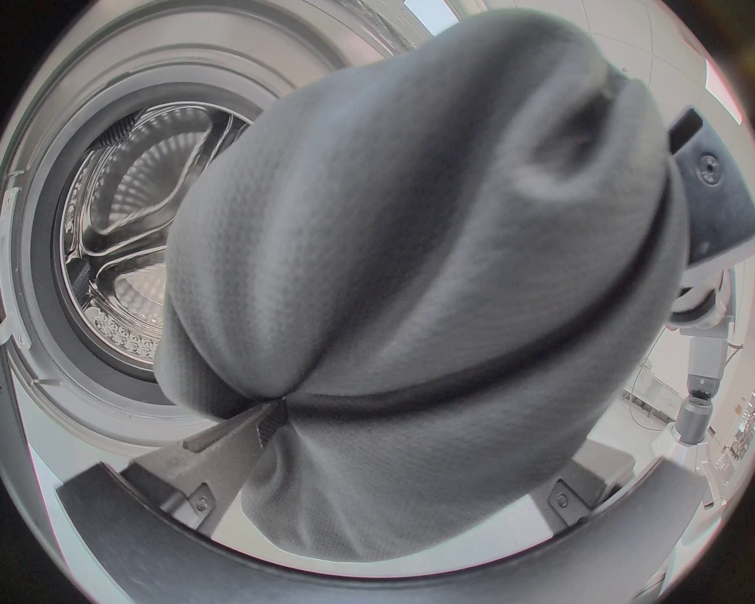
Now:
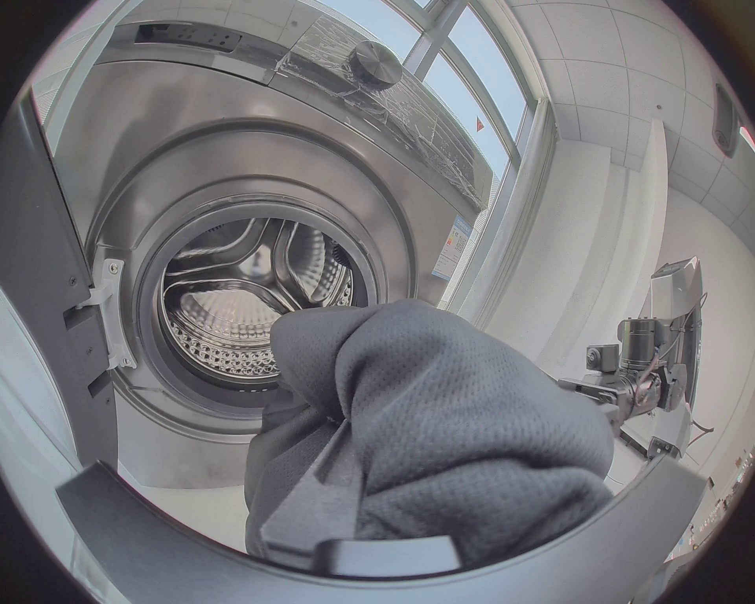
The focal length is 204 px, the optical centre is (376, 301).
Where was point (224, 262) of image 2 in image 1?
[156, 227]
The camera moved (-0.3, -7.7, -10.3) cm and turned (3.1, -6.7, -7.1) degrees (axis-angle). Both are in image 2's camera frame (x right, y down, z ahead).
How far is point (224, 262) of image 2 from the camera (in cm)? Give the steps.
In image 1: (156, 227)
Lens distortion: too large to triangulate
Estimated depth: about 39.7 cm
